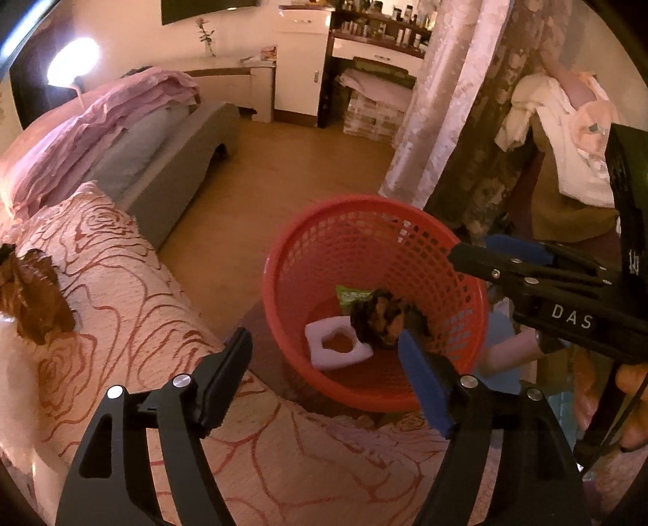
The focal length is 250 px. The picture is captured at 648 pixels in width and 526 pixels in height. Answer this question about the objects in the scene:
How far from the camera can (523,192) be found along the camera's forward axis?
52.2 centimetres

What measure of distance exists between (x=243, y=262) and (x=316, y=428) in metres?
0.781

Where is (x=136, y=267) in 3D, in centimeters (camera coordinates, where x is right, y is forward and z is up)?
(-12.9, 13.7, 0.1)

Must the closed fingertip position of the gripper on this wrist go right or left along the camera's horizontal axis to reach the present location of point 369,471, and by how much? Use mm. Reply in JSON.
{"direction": "right", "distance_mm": 23}

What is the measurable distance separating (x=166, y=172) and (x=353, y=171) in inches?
33.18

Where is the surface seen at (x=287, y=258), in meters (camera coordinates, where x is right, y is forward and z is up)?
(-0.032, 0.218, 0.010)

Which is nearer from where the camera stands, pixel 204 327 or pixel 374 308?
pixel 204 327

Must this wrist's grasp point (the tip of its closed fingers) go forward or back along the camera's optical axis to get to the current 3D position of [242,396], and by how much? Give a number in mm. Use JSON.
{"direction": "back", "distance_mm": 26}

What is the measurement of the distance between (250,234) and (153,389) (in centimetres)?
84.0

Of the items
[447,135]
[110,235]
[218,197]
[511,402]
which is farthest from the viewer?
[218,197]

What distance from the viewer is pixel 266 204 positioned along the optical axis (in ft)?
3.205

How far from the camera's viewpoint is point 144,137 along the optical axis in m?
0.606

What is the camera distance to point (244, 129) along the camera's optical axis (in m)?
1.280

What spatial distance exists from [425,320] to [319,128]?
56.78 inches

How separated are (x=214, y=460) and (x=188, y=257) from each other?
0.857m

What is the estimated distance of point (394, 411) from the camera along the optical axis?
0.150m

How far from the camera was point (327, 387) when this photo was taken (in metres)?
0.153

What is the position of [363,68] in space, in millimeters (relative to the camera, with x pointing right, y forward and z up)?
(237, 1123, 1199)

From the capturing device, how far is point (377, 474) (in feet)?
0.296

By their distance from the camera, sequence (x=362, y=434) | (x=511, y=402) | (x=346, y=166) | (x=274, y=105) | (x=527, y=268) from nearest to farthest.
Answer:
(x=511, y=402)
(x=527, y=268)
(x=362, y=434)
(x=346, y=166)
(x=274, y=105)

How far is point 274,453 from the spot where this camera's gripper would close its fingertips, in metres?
0.068

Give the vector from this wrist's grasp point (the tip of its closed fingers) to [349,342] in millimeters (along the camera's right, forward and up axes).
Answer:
(35, 195, -63)

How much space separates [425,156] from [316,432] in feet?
2.430

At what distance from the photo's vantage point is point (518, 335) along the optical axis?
1.184 feet

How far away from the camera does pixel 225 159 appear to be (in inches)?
43.28

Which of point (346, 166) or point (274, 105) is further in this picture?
point (274, 105)

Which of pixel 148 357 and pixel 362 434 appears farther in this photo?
pixel 362 434
